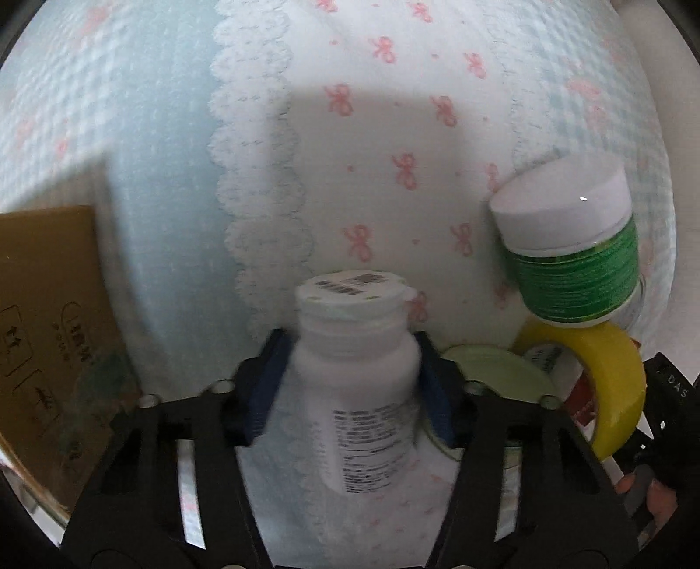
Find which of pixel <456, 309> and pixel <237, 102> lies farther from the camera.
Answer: Pixel <456, 309>
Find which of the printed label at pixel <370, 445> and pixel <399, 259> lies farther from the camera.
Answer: Pixel <399, 259>
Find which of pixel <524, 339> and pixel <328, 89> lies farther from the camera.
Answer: Pixel <524, 339>
